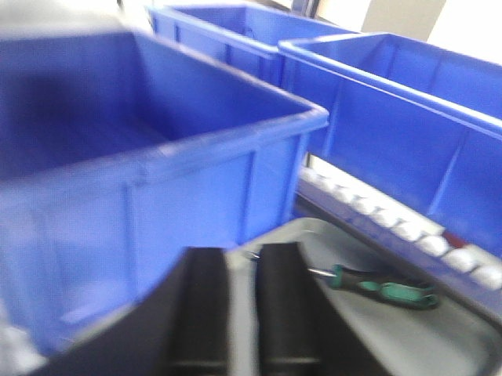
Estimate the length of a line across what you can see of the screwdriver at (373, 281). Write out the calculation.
Real size ≈ 2.8 cm
Opposite edges: (370, 298), (376, 272)
Size in the image = √((376 − 370)² + (298 − 272)²) = 27 px
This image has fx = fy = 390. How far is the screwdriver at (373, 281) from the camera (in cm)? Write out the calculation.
Depth = focal length × real size / size in the image = 390 × 2.8 / 27 = 40.4 cm
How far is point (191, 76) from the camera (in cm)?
60.3
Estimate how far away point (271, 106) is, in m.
0.487
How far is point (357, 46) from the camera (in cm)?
80.3
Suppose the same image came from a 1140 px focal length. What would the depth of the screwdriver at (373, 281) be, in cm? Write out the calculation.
Depth = focal length × real size / size in the image = 1140 × 2.8 / 27 = 118.2 cm
